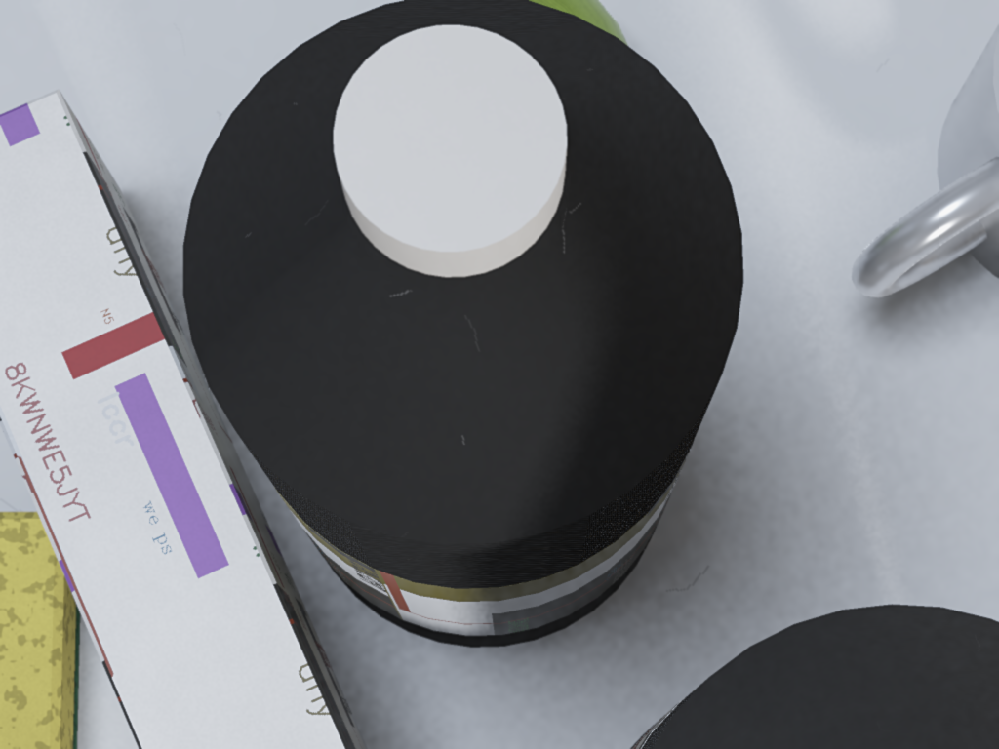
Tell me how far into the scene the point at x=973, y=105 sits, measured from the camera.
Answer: Approximately 619 millimeters.
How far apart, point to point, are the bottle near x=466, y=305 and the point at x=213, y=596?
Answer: Somewhere around 200 millimeters.
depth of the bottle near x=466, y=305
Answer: The depth is 378 millimeters.
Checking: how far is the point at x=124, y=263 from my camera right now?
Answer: Roughly 575 millimeters.
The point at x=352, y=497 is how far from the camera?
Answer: The depth is 420 millimeters.
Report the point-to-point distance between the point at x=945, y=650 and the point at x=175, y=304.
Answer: They're about 304 millimeters apart.
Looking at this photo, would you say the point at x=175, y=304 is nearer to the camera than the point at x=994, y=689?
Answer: no
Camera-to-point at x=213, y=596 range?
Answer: Looks like 563 millimeters.
